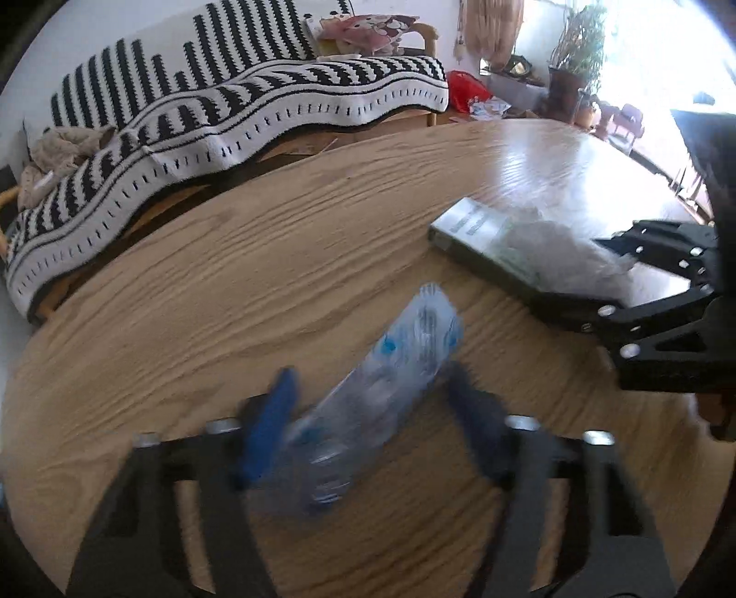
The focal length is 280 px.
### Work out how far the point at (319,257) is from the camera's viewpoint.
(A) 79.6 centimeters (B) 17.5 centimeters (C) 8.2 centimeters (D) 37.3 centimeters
(B)

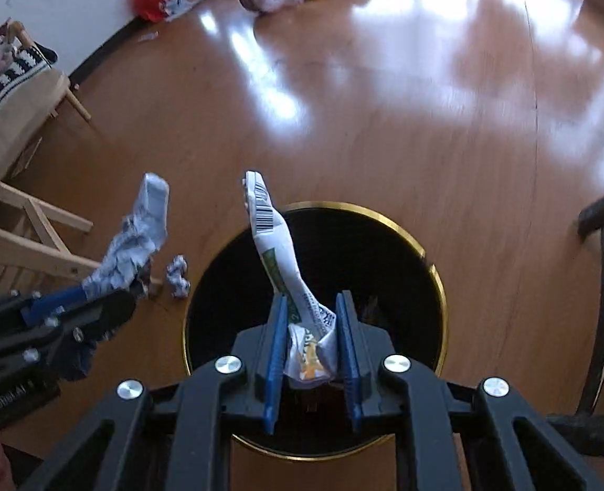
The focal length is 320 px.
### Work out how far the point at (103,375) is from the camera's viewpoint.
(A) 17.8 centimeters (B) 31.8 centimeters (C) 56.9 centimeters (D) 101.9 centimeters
(C)

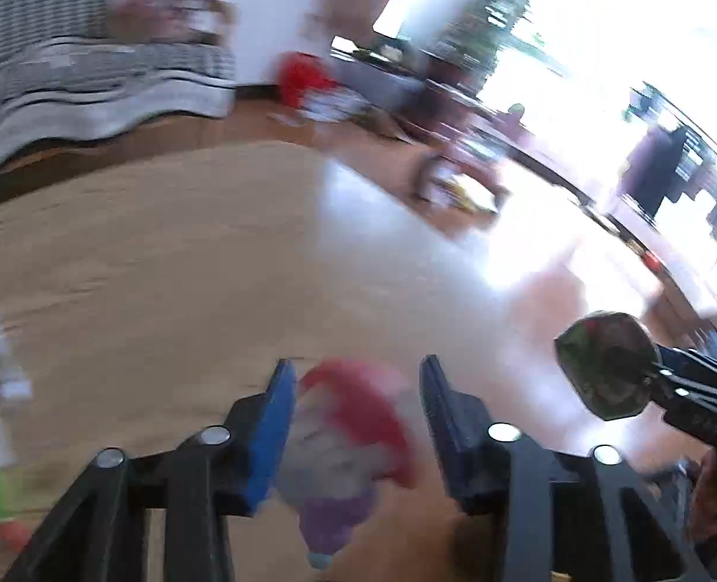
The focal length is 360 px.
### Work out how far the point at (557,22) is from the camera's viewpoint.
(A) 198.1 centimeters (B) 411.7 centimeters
(A)

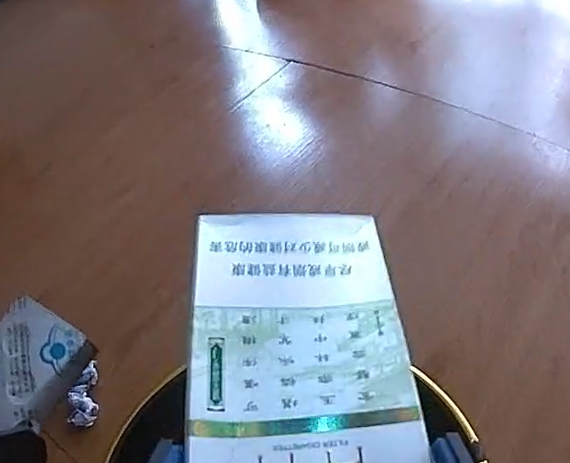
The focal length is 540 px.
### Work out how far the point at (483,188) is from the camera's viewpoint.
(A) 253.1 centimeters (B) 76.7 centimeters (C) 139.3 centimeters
(B)

